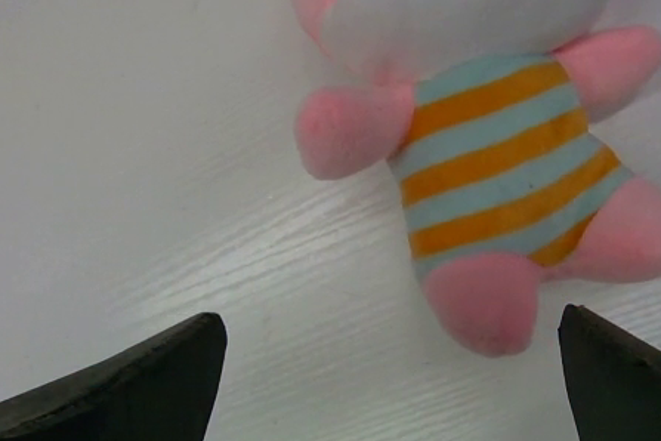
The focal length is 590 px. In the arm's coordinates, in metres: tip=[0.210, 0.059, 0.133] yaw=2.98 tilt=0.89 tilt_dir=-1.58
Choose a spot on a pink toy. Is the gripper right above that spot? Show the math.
Pink toy: pixel (462, 0)
Spot straight below the gripper: (421, 308)
Error right in the image ≈ 0.018 m
Error up in the image ≈ 0.090 m
Image right, in the arm's axes = (cos(yaw), sin(yaw)) = (cos(2.98), sin(2.98)) = (-0.987, 0.161)
Image up, in the arm's axes = (-sin(yaw), cos(yaw)) = (-0.161, -0.987)
Move = error right × image right + error up × image up = 0.018 × (-0.987, 0.161) + 0.090 × (-0.161, -0.987) = (-0.032, -0.086) m
New position = tip + move = (0.210, 0.059) + (-0.032, -0.086) = (0.178, -0.027) m
Distance to move = √((-0.032)² + (-0.086)²) = 0.092 m
Lined up (within 0.02 m)? 0.092 ≥ 0.02, so no
